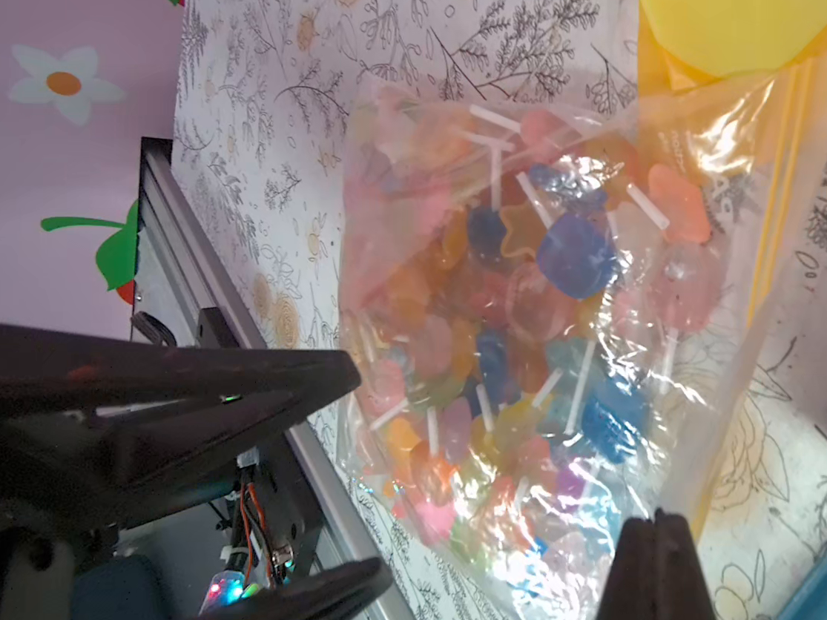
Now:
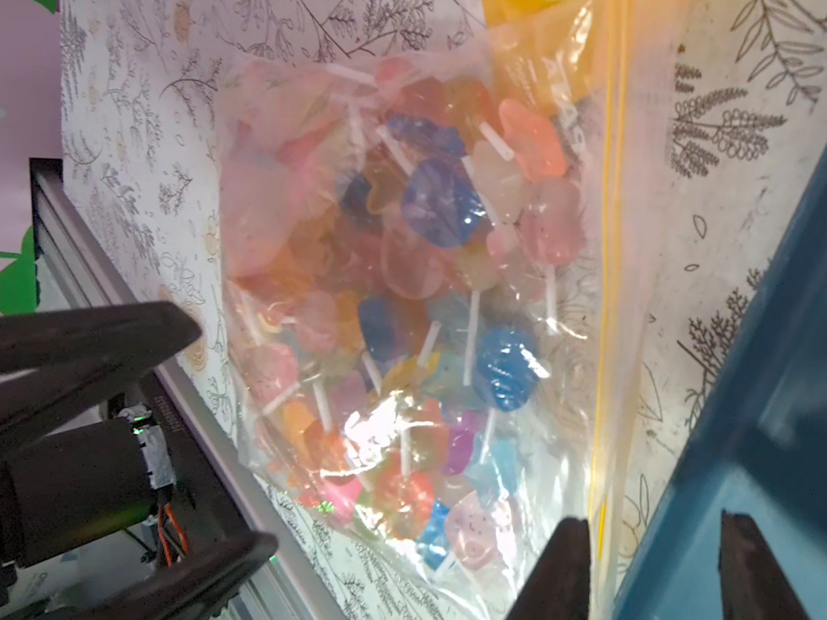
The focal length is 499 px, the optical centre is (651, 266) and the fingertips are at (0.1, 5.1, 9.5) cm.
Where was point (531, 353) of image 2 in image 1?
[656, 414]
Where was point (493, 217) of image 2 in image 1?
[628, 276]
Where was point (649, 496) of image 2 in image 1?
[765, 572]
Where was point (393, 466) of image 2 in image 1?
[497, 498]
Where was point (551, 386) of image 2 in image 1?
[664, 444]
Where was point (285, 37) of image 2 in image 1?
[411, 61]
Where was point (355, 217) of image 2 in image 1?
[484, 255]
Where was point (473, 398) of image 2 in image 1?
[587, 447]
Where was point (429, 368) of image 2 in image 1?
[542, 410]
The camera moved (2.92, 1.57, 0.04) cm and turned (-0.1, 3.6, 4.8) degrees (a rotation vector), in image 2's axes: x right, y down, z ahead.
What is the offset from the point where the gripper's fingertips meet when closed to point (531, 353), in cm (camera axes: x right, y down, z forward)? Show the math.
Match in image 1: (656, 414)
Lens distortion: small
With the camera's turn undone = (656, 414) rotated by (0.1, -3.6, -4.8) degrees = (637, 414)
Parallax in x = 637 - 531 = 106 px
Pixels from centre = 637 - 651 = -14 px
Depth = (focal length · move right - pixels from centre · move ahead) / parallax = (499 · 2.92 - (-14) · 0.04) / 106 = (1457.08 - (-0.56)) / 106 = 1457.64 / 106 = 13.8 cm
Right of the camera ≈ -3.3 cm
Down from the camera ≈ 2.2 cm
Offset = (right, down, depth) - fingertips = (-3.3, 2.2, 13.8) - (0.1, 5.1, 9.5) = (-3.4, -2.9, 4.3) cm
Would the fingertips close on that exact spot? no
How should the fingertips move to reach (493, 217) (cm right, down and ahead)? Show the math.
Match in image 1: (628, 276)
Lens distortion: small
With the camera's turn undone = (628, 276) rotated by (0.1, -3.6, -4.8) degrees = (597, 278)
Parallax in x = 597 - 493 = 104 px
Pixels from centre = 597 - 651 = -54 px
Depth = (focal length · move right - pixels from centre · move ahead) / parallax = (499 · 2.92 - (-54) · 0.04) / 104 = (1457.08 - (-2.16)) / 104 = 1459.24 / 104 = 14.0 cm
Right of the camera = (x - centre x) · depth / focal length = (493 - 651) · 14.0 / 499 = -4.4 cm
Down from the camera = (y - centre y) · depth / focal length = (217 - 266) · 14.0 / 499 = -1.4 cm
Offset = (right, down, depth) - fingertips = (-4.4, -1.4, 14.0) - (0.1, 5.1, 9.5) = (-4.5, -6.5, 4.5) cm
Would the fingertips close on that exact spot? no
